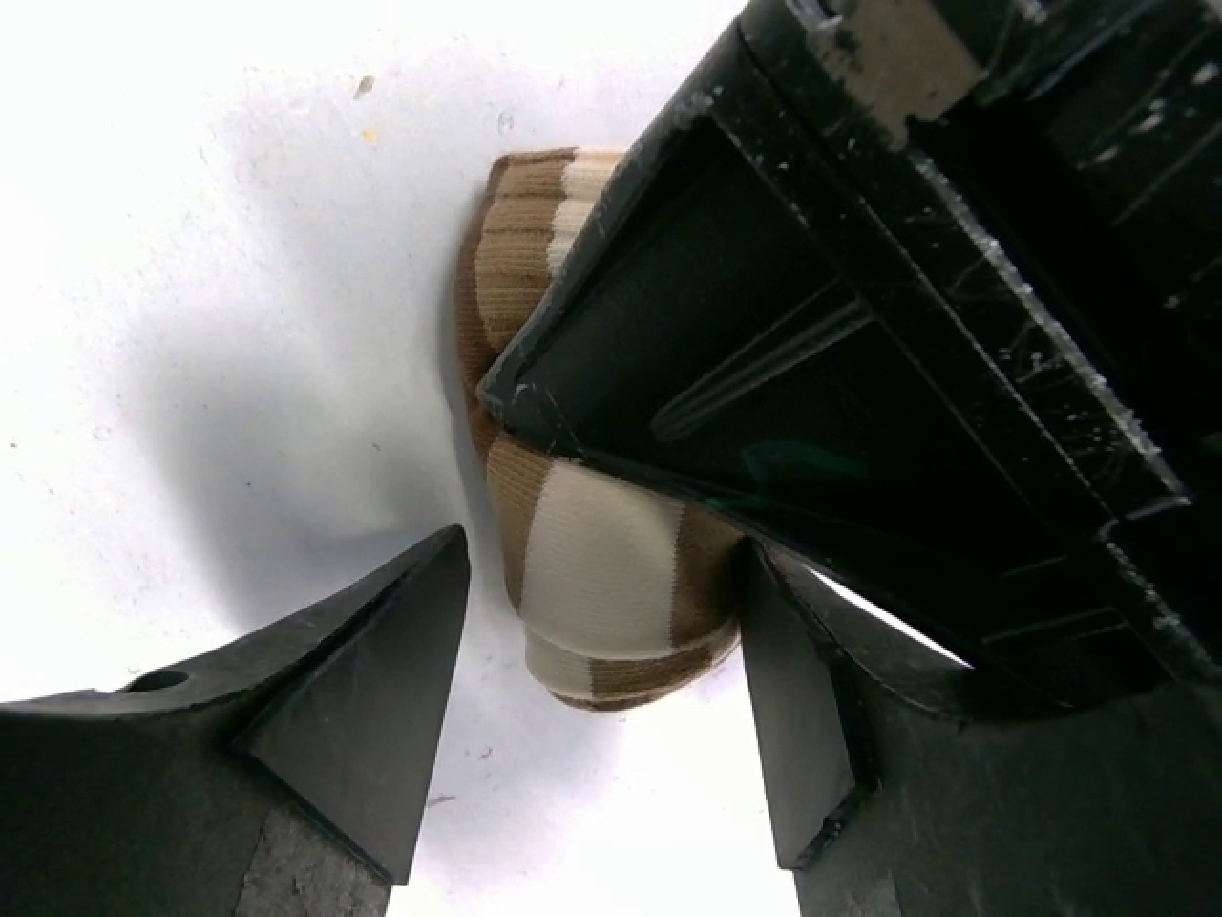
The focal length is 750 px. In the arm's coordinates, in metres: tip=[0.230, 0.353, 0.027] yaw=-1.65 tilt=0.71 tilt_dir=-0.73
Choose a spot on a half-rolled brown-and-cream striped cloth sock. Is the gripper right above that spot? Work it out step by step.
Half-rolled brown-and-cream striped cloth sock: at (617, 572)
Going straight down, the gripper lands at: (599, 547)
Gap right in the image ≈ -0.010 m, after correcting for the viewing angle (in raw pixels, the point is right of the landing spot)
Gap up in the image ≈ 0.010 m, after correcting for the viewing angle (in raw pixels, the point is below the landing spot)
Image right, in the arm's axes = (cos(yaw), sin(yaw)) = (cos(-1.65), sin(-1.65)) = (-0.079, -0.997)
Image up, in the arm's axes = (-sin(yaw), cos(yaw)) = (0.997, -0.079)
Move = gap right × image right + gap up × image up = -0.010 × (-0.079, -0.997) + 0.010 × (0.997, -0.079) = (0.011, 0.009) m
Goal = tip + move = (0.230, 0.353) + (0.011, 0.009) = (0.241, 0.362) m
Distance to move = √(0.011² + 0.009²) = 0.014 m
Lined up (within 0.02 m)? 0.014 < 0.02, so yes
